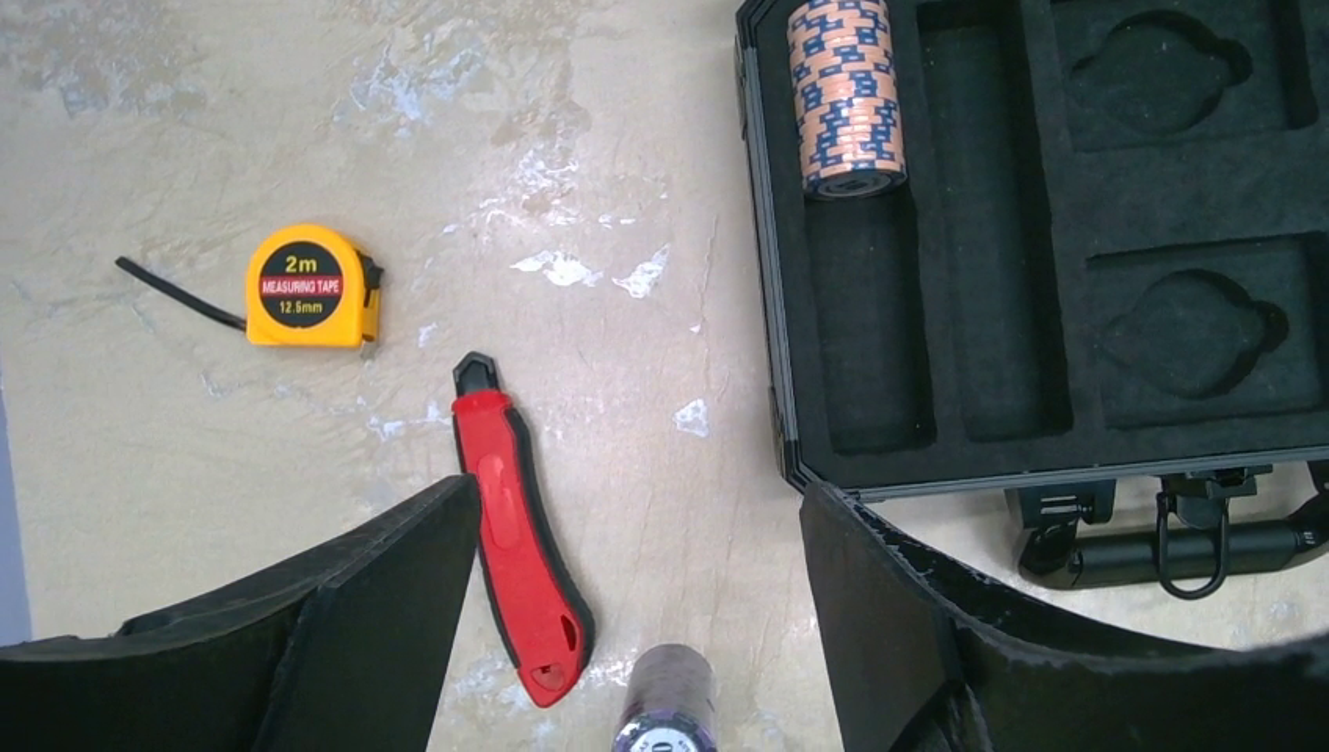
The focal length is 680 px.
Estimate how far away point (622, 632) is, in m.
0.316
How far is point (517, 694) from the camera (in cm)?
31.7
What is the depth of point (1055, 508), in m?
0.262
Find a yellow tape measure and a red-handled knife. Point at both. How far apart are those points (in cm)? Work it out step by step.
Yellow tape measure: at (311, 281), depth ≈ 30.6 cm
Red-handled knife: at (541, 614), depth ≈ 29.7 cm
Difference across the image ≈ 18.3 cm
Depth difference = 30.6 - 29.7 = 0.9 cm
Straight-line distance = sqrt(difference across the image^2 + depth difference^2) = sqrt(18.3^2 + 0.9^2) = 18.3 cm
